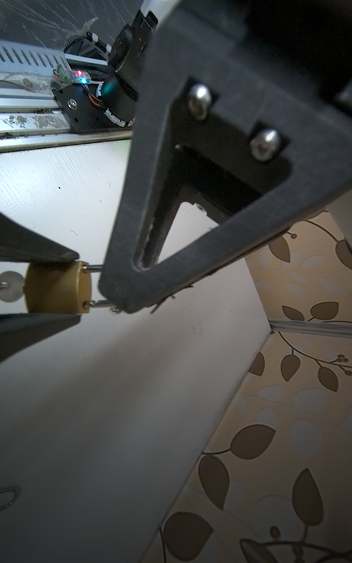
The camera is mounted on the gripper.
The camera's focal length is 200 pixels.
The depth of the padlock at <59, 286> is 8.4cm.
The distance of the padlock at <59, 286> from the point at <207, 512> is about 60.5cm.
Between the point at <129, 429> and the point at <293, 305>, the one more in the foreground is the point at <129, 429>.
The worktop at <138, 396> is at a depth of 39.3cm.
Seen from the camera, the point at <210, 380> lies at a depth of 53.8cm.
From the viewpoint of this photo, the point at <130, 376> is 38.3cm away.
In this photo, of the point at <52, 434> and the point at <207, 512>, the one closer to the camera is the point at <52, 434>.
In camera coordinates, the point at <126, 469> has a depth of 37.2cm.
